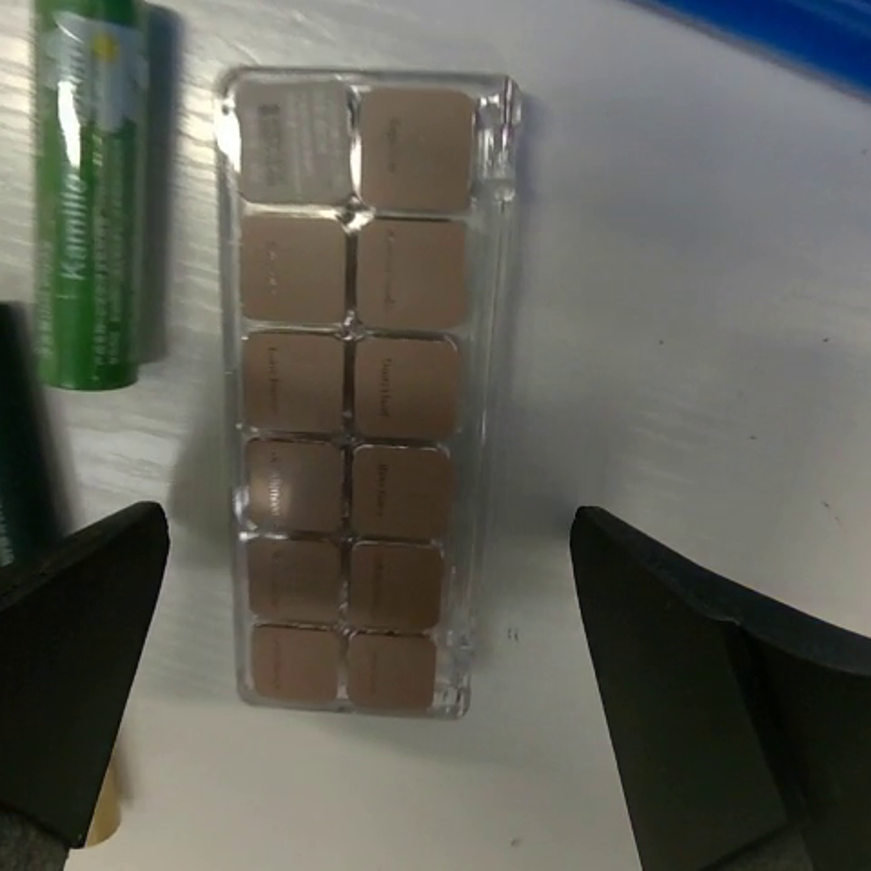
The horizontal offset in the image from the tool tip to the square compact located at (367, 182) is 1 mm right.
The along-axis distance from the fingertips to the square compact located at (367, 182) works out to 30 mm.
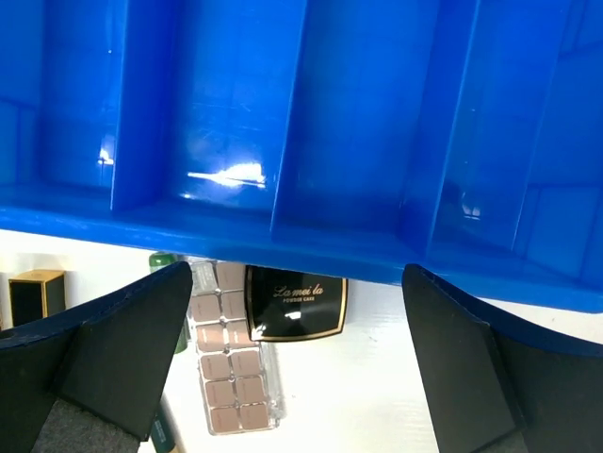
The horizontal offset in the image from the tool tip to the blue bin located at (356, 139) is 35 mm right.
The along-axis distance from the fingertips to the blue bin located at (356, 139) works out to 115 mm.
